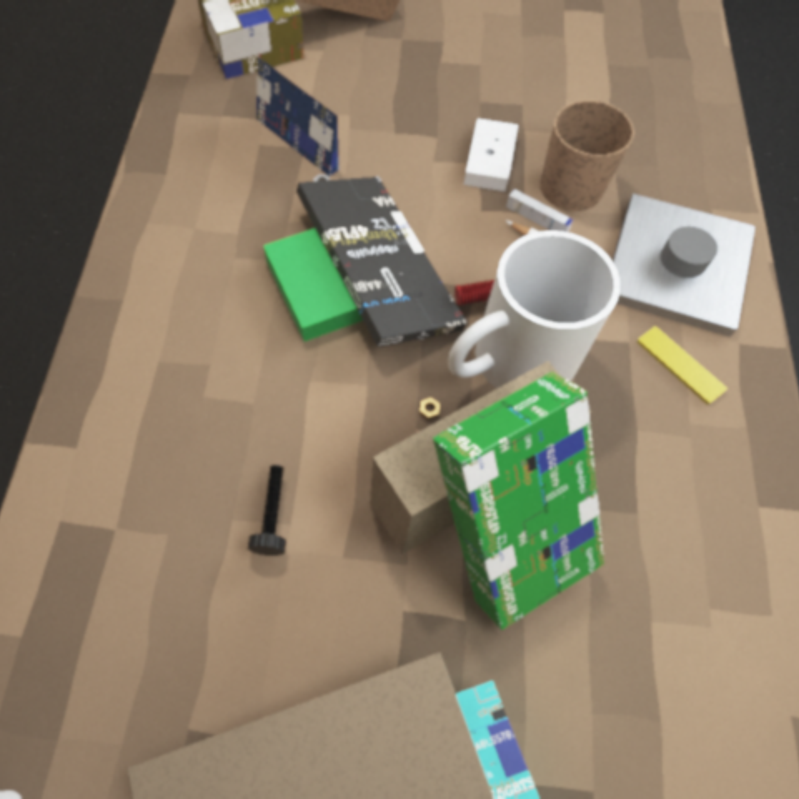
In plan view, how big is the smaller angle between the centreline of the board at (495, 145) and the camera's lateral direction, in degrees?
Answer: 79
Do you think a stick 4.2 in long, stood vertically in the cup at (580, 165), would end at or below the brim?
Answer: no
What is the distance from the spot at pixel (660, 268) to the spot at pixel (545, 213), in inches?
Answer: 3.8
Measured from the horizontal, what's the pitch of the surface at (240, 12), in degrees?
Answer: 0
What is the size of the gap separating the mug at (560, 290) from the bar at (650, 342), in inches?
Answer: 1.8
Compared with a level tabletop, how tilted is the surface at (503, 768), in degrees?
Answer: 0
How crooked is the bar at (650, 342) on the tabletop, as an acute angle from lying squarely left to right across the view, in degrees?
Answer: 51
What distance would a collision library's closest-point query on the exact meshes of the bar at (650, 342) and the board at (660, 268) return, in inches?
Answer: 0.5
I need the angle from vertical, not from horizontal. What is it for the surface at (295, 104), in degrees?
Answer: 11
